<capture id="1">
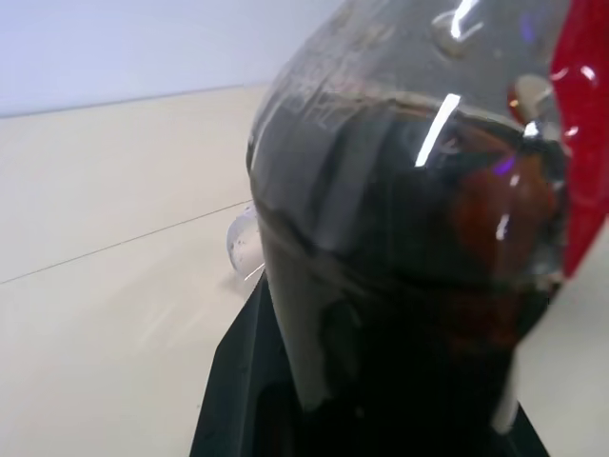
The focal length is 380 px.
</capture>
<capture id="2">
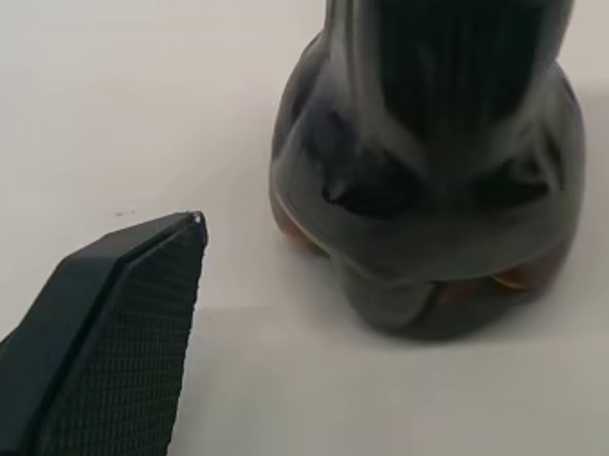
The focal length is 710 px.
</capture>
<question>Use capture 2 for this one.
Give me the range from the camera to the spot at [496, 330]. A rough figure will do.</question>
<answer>Depth: 11 cm.</answer>
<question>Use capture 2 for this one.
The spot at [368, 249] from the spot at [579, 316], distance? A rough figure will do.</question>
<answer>My estimate is 4 cm.</answer>
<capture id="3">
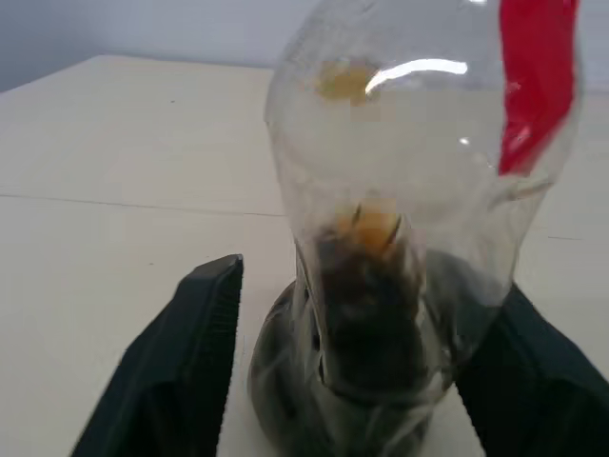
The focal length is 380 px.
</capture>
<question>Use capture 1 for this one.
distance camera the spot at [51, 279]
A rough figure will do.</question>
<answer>The depth is 23 cm.</answer>
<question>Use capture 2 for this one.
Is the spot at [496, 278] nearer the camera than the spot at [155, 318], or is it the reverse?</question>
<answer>Pretty sure it's the spot at [155, 318].</answer>
